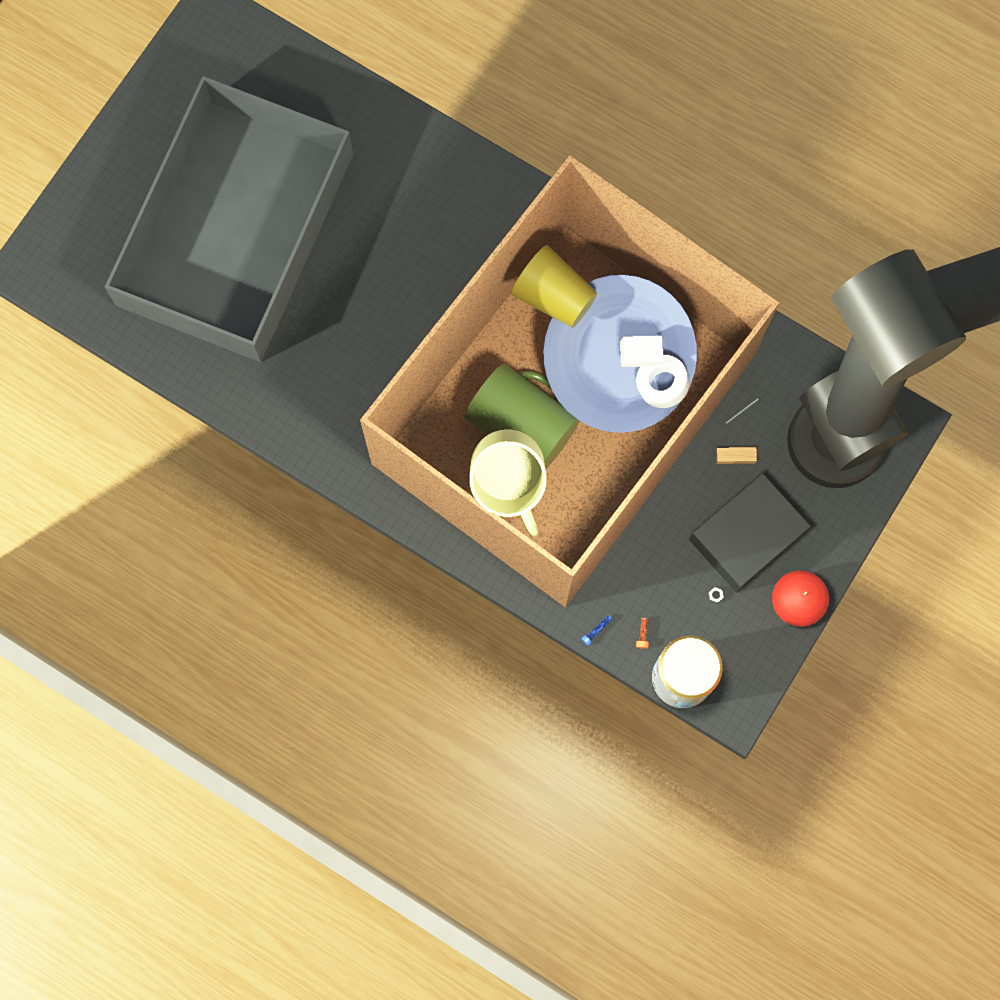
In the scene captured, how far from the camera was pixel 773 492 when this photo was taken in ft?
7.827

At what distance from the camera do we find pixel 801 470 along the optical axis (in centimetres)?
242.4

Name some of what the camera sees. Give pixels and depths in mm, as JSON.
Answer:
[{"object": "bolt", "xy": [596, 631], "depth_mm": 2386}, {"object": "can", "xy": [687, 671], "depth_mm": 2274}]

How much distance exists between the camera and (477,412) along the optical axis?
7.801ft

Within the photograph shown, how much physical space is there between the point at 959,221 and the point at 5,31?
160.1cm

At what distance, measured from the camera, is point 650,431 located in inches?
96.26

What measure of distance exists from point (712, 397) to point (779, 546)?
0.698 ft

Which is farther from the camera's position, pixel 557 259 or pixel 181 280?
pixel 181 280

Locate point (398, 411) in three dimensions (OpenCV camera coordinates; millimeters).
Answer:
(-122, -106, 2347)

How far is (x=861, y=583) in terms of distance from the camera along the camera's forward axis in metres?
3.057

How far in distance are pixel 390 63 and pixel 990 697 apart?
1.407 metres

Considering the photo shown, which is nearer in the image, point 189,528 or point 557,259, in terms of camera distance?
point 557,259

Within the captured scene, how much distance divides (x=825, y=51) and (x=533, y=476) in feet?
4.295

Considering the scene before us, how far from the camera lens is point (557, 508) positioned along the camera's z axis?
2.424 meters

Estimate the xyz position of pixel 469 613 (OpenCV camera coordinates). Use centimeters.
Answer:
(-4.7, 17.6, 304.5)

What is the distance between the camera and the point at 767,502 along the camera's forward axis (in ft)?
7.819

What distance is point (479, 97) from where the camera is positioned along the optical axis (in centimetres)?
322.6

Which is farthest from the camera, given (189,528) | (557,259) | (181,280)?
(189,528)
